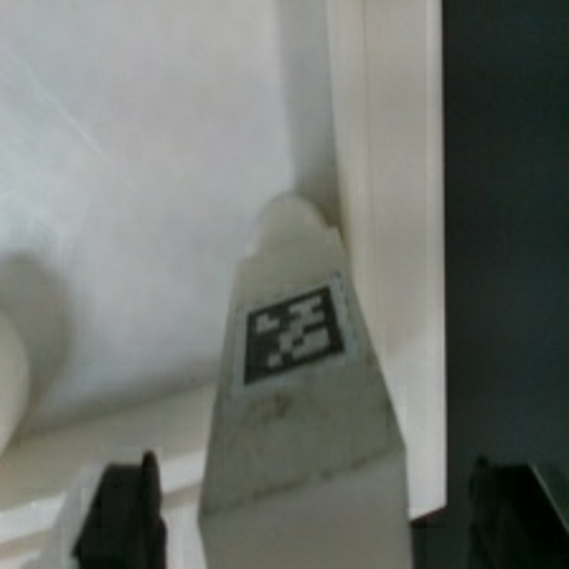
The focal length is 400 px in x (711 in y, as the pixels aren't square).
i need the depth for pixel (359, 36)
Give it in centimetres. 10.5
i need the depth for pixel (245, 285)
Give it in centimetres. 11.1
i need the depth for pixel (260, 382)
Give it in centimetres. 8.1
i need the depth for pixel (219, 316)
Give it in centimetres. 14.6
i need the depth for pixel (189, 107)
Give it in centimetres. 13.2
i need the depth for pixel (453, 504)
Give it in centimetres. 17.1
